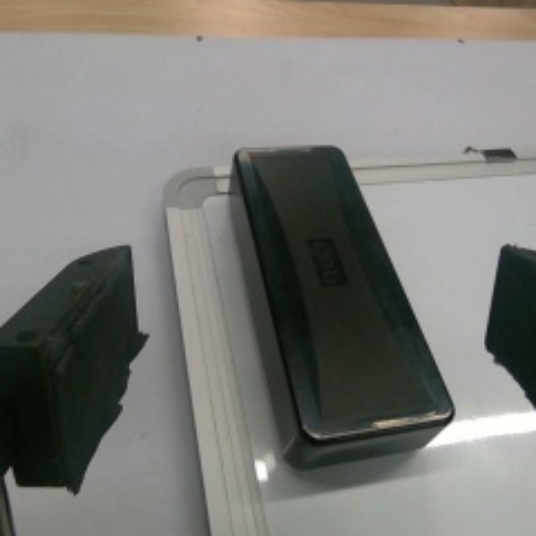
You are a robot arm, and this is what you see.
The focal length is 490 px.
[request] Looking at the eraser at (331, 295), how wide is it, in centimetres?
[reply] Best guess: 4.7 centimetres.
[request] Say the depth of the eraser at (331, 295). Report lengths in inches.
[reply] Approximately 6.5 inches.
